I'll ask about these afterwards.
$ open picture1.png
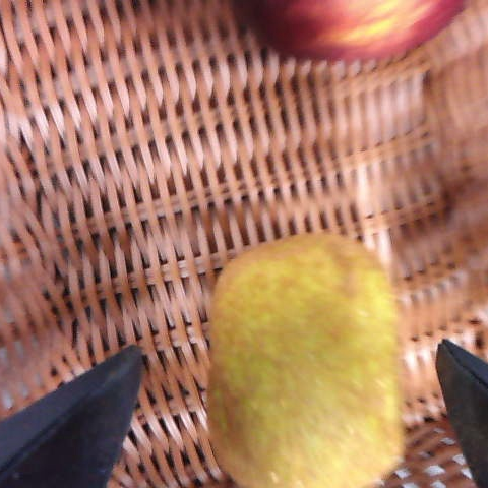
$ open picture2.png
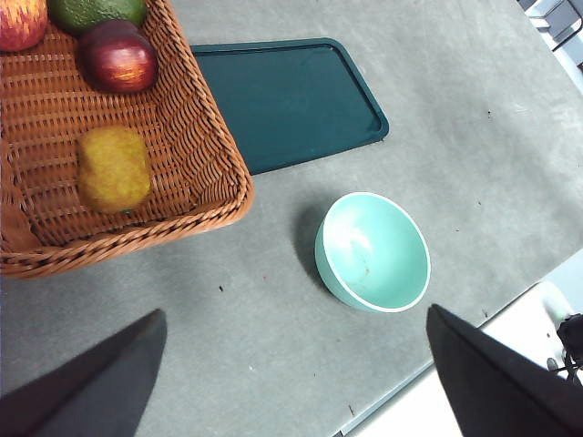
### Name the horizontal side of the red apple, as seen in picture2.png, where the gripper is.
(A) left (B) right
B

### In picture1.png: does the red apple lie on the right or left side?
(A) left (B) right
B

